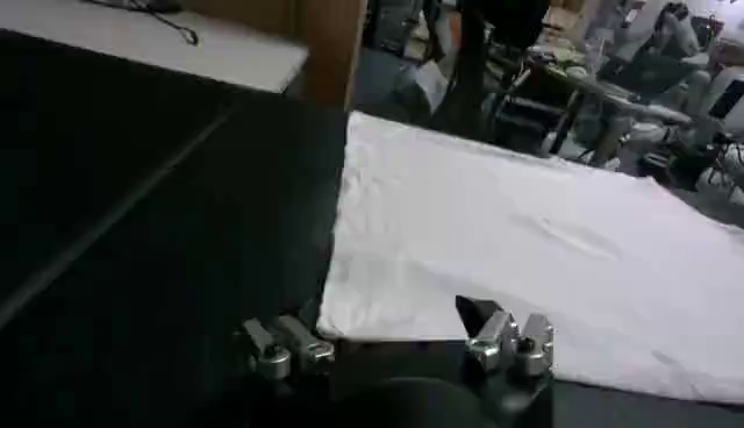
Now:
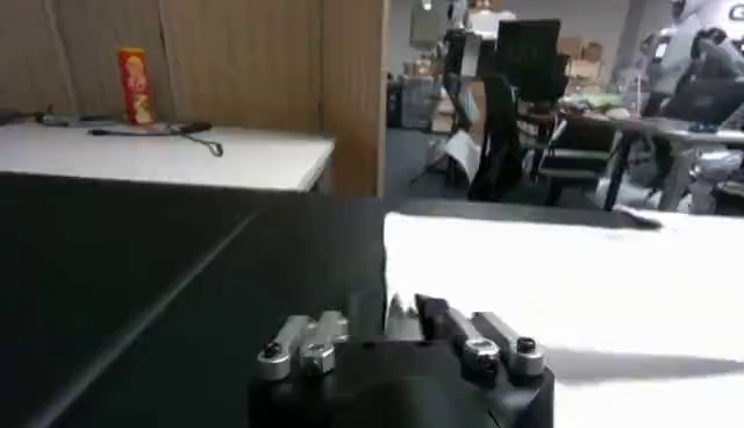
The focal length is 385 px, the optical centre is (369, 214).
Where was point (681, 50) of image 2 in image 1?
[648, 19]
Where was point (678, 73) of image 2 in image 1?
[639, 42]
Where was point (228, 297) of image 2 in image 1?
[218, 169]
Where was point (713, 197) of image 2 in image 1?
[637, 164]
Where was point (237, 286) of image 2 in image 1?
[225, 162]
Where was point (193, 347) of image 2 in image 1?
[195, 199]
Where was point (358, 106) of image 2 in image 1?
[336, 17]
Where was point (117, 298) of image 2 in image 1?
[124, 156]
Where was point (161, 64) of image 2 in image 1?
out of view
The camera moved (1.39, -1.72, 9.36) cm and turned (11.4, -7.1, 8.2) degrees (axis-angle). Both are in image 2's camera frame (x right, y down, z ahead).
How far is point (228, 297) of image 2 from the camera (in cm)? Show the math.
Same point in image 1: (218, 169)
Lens distortion: small
With the camera's turn undone = (218, 169) rotated by (-11.4, 7.1, -8.2) degrees = (271, 264)
Shift in x = 271 - 228 = 43 px
Pixels from centre = 271 - 369 = -98 px
Depth = (focal length * move right - pixels from centre * move ahead) / shift = (385 * 1.39 - (-98) * 9.36) / 43 = (535.15 - (-917.28)) / 43 = 1452.43 / 43 = 33.8 cm
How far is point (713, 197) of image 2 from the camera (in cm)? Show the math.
Same point in image 1: (637, 164)
Lens distortion: small
With the camera's turn undone = (637, 164) rotated by (-11.4, 7.1, -8.2) degrees = (704, 195)
Shift in x = 704 - 713 = -9 px, too small to triangulate
Depth: about 276.5 cm
